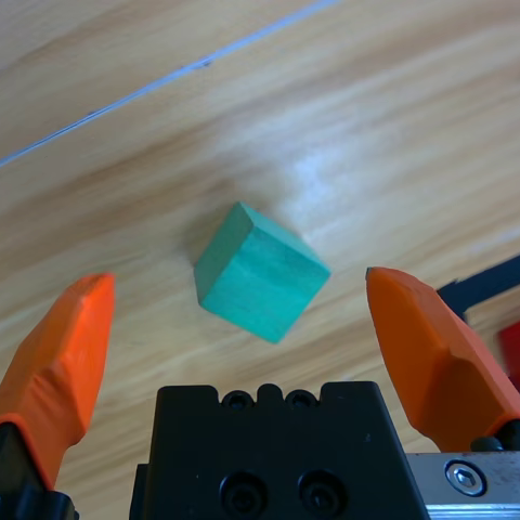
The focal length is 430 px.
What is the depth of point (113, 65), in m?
0.173
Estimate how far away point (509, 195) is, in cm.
21.3
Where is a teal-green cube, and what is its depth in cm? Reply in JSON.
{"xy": [257, 275], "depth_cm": 17.1}
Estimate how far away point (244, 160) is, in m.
0.194
